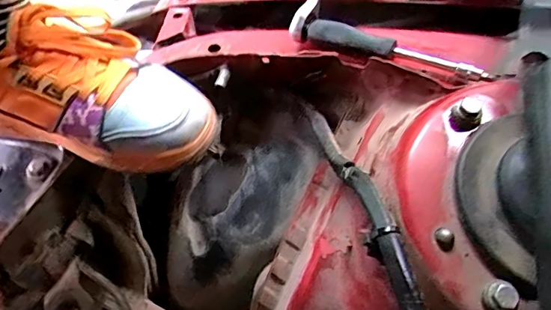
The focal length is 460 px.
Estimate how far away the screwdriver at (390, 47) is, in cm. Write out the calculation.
Edges: (305, 32), (488, 72)
Physical size parallel to the image plane ~ 17.3 cm
Size in pixels = sqrt((488 - 305)**2 + (72 - 32)**2) = 187 px
Distance = focal length * physical size / size in pixels = 460 * 17.3 / 187 = 42.6 cm
